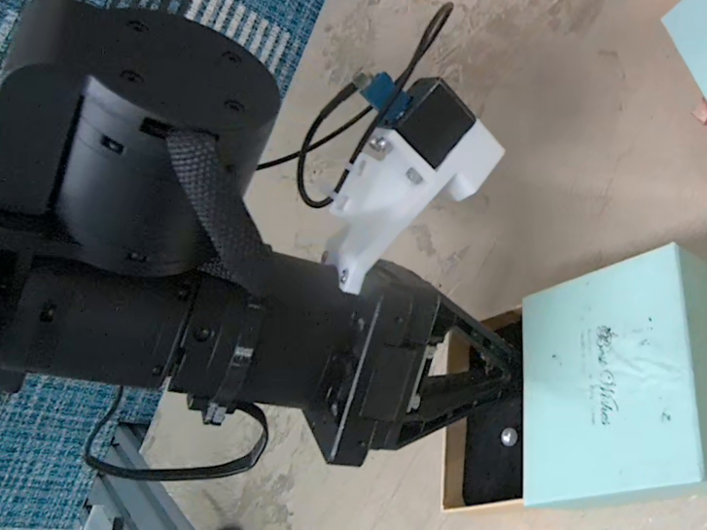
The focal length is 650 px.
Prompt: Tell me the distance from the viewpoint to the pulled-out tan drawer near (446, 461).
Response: Roughly 35.7 cm

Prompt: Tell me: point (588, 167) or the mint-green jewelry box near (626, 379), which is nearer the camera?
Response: The mint-green jewelry box near (626, 379)

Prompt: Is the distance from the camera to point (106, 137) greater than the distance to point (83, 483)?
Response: No

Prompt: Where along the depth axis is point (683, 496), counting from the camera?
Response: Roughly 25.8 cm

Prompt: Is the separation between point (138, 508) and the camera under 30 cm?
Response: No

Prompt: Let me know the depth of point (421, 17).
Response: Roughly 57.2 cm

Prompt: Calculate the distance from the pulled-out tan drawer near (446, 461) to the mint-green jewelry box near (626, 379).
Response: Roughly 12.1 cm

